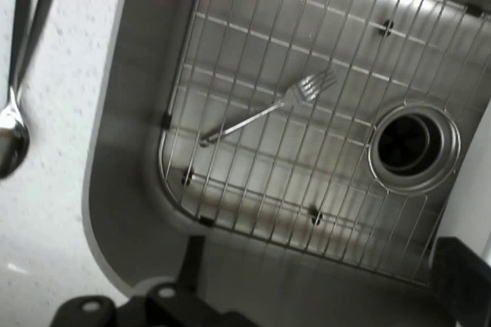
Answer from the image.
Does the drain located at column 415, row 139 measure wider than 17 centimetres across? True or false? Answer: False.
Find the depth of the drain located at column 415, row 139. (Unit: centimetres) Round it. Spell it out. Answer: Fifty-eight centimetres.
